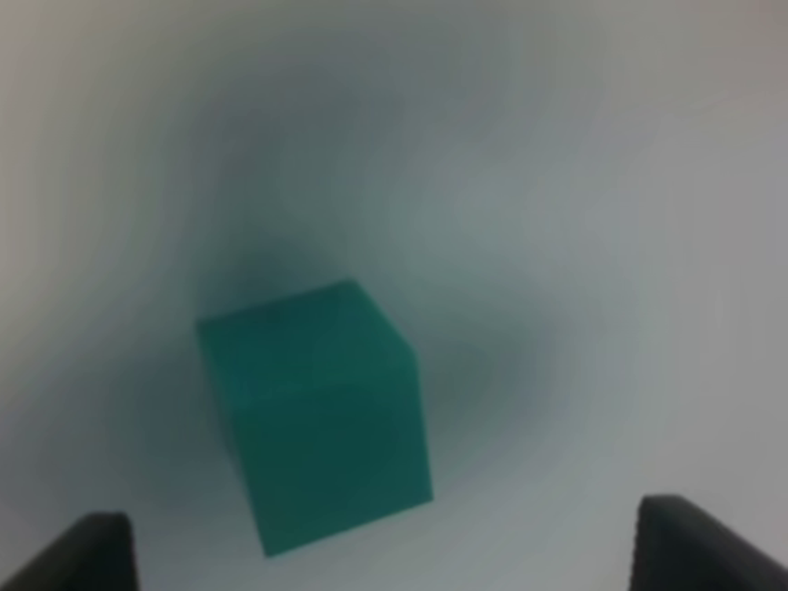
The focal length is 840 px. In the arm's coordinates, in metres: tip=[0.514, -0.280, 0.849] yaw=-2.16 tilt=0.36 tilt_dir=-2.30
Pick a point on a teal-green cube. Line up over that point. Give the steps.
Teal-green cube: pixel (313, 379)
Where the gripper would land: (211, 299)
Error right in the image ≈ 0.013 m
Error up in the image ≈ -0.007 m
Image right, in the arm's axes = (cos(yaw), sin(yaw)) = (cos(-2.16), sin(-2.16)) = (-0.556, -0.831)
Image up, in the arm's axes = (-sin(yaw), cos(yaw)) = (0.831, -0.556)
Move = error right × image right + error up × image up = 0.013 × (-0.556, -0.831) + (-0.007) × (0.831, -0.556) = (-0.013, -0.007) m
Target = tip + move = (0.514, -0.280) + (-0.013, -0.007) = (0.501, -0.287) m
Length of the move = √((-0.013)² + (-0.007)²) = 0.015 m
Already lined up (within 0.02 m)? 0.015 < 0.02, so yes
